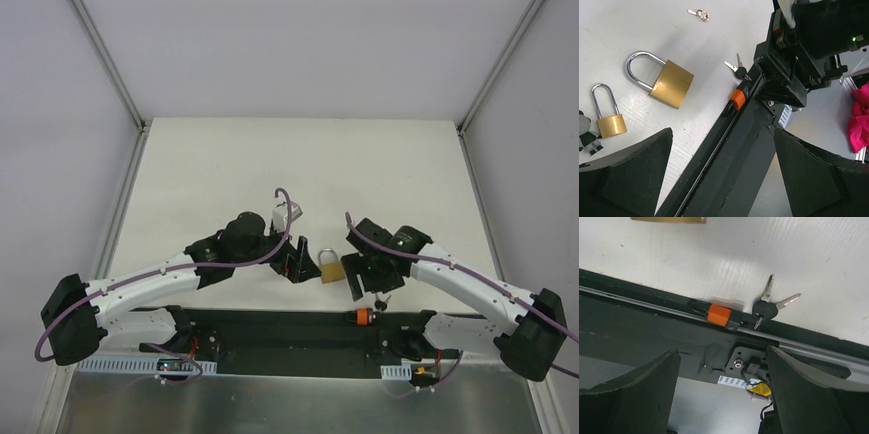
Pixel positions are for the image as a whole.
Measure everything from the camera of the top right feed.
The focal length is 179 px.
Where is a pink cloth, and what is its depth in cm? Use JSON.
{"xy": [858, 122], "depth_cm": 62.0}
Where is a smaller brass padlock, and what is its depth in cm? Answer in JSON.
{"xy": [608, 119], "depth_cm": 23.0}
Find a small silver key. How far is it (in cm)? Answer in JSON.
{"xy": [700, 15], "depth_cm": 34.1}
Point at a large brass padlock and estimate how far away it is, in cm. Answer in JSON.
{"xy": [664, 78], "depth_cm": 27.4}
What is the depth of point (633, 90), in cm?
26.0
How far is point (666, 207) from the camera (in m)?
0.269
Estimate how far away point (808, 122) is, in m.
0.509
